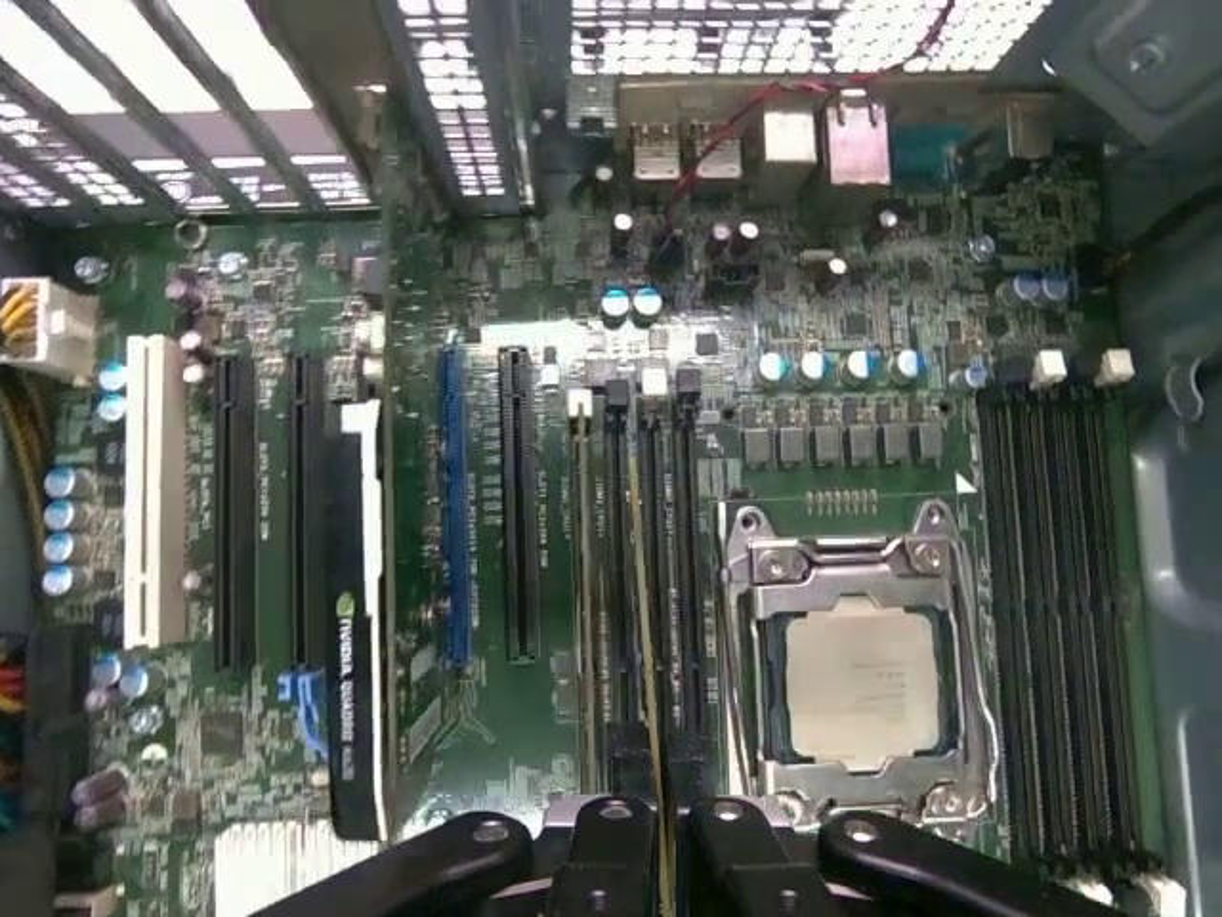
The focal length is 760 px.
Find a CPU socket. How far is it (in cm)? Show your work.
Pixel: (854, 696)
Edges: (725, 666), (979, 662)
Size in the image = √((979 - 725)² + (666 - 662)²) = 254 px
Real size ≈ 7.4 cm
Distance from the camera = focal length · real size / size in the image = 760 · 7.4 / 254 = 22.1 cm
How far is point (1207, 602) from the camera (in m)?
0.209
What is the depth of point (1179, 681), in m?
0.216
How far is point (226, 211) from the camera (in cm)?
22.0
